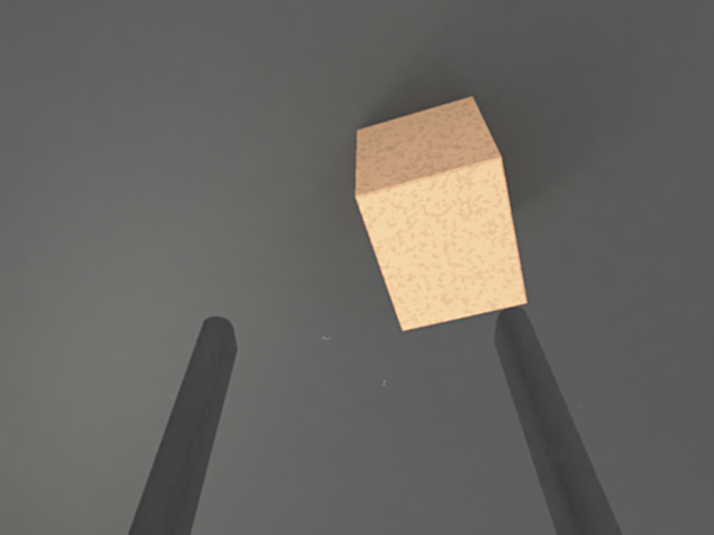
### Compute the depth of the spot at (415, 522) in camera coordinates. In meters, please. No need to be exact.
0.43 m

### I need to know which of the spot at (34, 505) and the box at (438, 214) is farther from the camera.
the spot at (34, 505)

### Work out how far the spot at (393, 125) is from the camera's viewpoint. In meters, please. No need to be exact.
0.24 m

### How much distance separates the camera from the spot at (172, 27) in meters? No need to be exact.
0.23 m

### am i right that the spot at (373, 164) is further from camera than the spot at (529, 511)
no

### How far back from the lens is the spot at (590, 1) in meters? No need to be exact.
0.22 m

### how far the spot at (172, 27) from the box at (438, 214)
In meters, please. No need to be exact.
0.13 m

